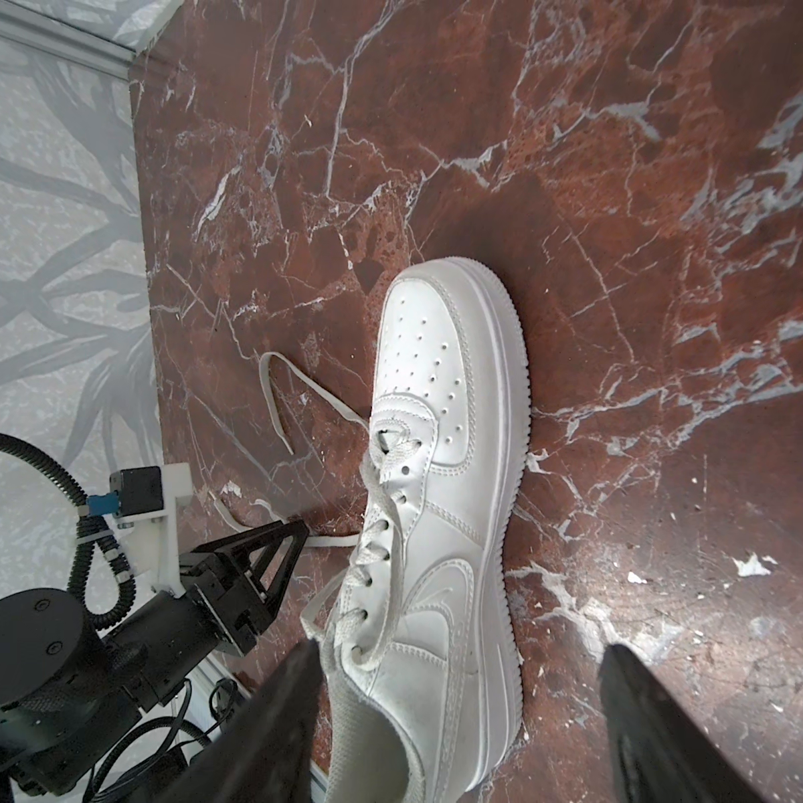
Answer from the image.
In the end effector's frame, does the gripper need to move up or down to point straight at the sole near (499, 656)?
down
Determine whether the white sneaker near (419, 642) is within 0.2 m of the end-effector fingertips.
Yes
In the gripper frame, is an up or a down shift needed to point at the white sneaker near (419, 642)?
down
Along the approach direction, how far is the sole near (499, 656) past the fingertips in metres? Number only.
0.106
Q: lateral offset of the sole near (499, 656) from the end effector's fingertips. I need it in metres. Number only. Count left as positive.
-0.028
